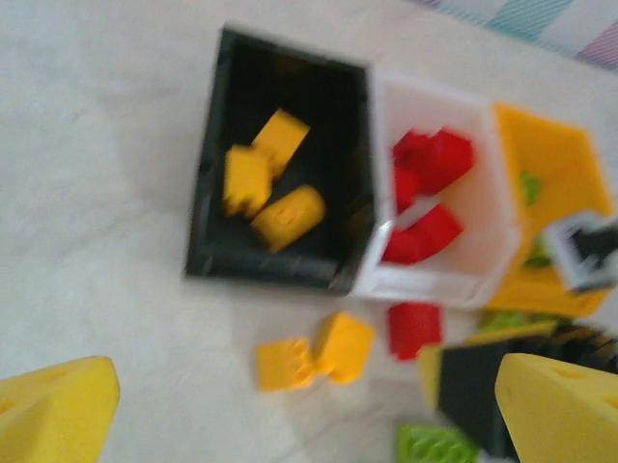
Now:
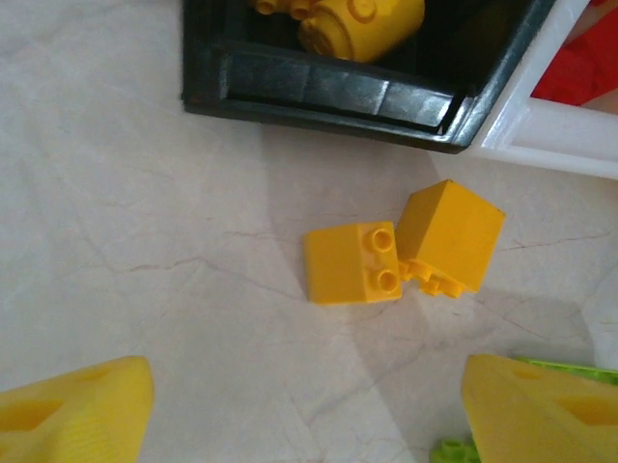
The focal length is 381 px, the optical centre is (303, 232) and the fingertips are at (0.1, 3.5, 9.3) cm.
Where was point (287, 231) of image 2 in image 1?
[243, 346]
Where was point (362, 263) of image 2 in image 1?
[287, 364]
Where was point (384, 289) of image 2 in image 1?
[300, 379]
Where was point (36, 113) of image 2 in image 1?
[93, 278]
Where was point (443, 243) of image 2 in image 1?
[337, 349]
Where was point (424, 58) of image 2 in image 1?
[326, 235]
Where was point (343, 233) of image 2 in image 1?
[276, 346]
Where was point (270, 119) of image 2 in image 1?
[234, 280]
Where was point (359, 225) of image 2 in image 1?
[287, 340]
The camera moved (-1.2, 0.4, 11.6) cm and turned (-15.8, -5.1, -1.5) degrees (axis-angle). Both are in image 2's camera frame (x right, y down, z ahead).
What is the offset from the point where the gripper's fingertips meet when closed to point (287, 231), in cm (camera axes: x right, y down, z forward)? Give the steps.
Same point in image 1: (243, 346)
Lens distortion: small
Without the rotation = (243, 346) rotated by (15.8, 5.1, 1.5) degrees = (278, 236)
Shift in x = 278 − 287 = -9 px, too small to triangulate
Depth by eye ≈ 17.2 cm
Right of the camera = (x − centre x) × depth ÷ focal length = (287 − 303) × 17.2 ÷ 381 = -0.7 cm
Down from the camera = (y − centre y) × depth ÷ focal length = (231 − 232) × 17.2 ÷ 381 = 0.0 cm
From the fingertips = (right, down, depth) − fingertips = (-0.7, 0.0, 17.2) − (0.1, 3.5, 9.3) = (-0.8, -3.5, 7.9) cm
Is that point where the fingertips would close? no
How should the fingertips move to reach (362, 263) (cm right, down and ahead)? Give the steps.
Same point in image 1: (287, 364)
Lens distortion: small
Without the rotation = (287, 364) rotated by (15.8, 5.1, 1.5) degrees = (319, 254)
Shift in x = 319 − 362 = -43 px
Pixels from centre = 319 − 303 = 16 px
Depth = (focal length × move right − pixels from centre × move ahead) ÷ shift = (381 × (-1.2) − 16 × 11.6) ÷ (-43) = (-457.2 − 185.6) ÷ (-43) = -642.8 ÷ (-43) = 14.9 cm
Right of the camera = (x − centre x) × depth ÷ focal length = (362 − 303) × 14.9 ÷ 381 = 2.3 cm
Down from the camera = (y − centre y) × depth ÷ focal length = (263 − 232) × 14.9 ÷ 381 = 1.2 cm
From the fingertips = (right, down, depth) − fingertips = (2.3, 1.2, 14.9) − (0.1, 3.5, 9.3) = (2.2, -2.3, 5.6) cm
Is that point where the fingertips would close? no
